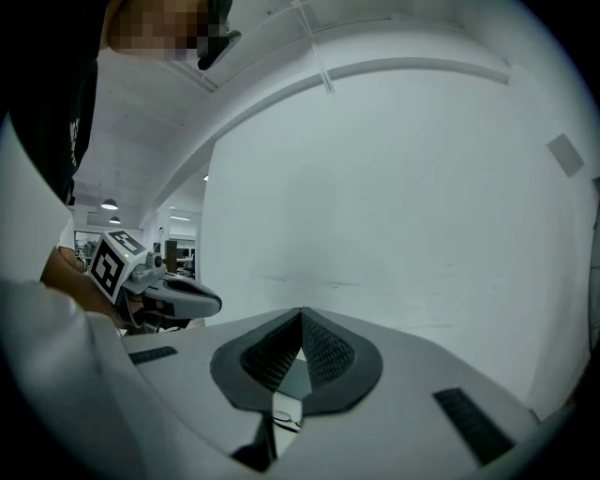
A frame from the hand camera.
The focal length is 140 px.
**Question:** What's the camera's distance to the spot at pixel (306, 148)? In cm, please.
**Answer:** 59.3 centimeters

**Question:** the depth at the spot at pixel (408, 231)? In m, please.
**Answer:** 0.398 meters

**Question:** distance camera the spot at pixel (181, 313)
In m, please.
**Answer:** 0.132 meters

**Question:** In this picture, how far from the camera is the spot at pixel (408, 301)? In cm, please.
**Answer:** 37.6 centimeters

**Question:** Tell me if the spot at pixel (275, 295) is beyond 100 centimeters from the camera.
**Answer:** no

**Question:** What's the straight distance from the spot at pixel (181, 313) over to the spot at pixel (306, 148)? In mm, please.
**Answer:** 710 millimeters

